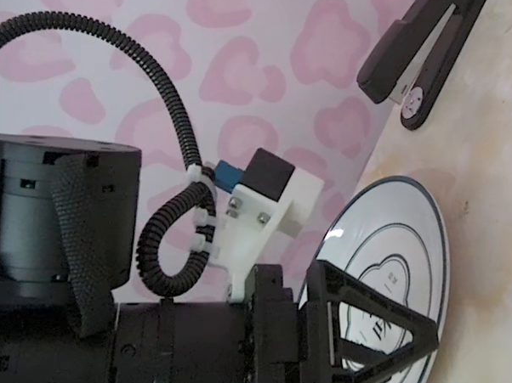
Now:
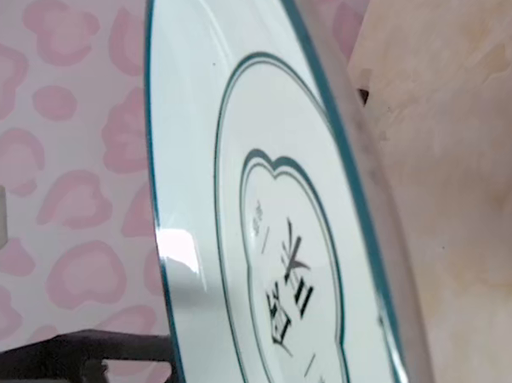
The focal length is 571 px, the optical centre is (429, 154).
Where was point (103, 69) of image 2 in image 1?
out of view
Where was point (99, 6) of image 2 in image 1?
out of view
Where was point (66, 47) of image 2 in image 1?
out of view
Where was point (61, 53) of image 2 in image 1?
out of view
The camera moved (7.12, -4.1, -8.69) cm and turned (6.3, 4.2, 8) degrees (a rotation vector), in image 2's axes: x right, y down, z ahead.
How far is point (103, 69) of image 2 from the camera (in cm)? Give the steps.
Same point in image 1: out of view, so can't triangulate
Depth by eye ≈ 59.9 cm
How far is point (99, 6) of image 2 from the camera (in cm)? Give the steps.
Same point in image 1: out of view, so can't triangulate
Depth by eye ≈ 59.2 cm
